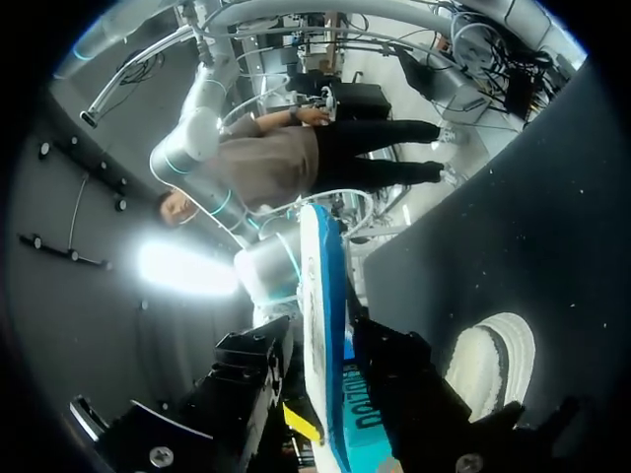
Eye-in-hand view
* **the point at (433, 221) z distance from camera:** 27.1 centimeters
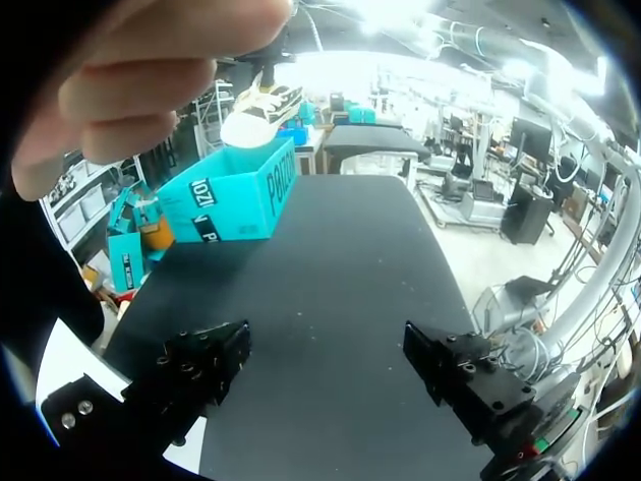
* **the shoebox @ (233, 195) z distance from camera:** 38.9 centimeters
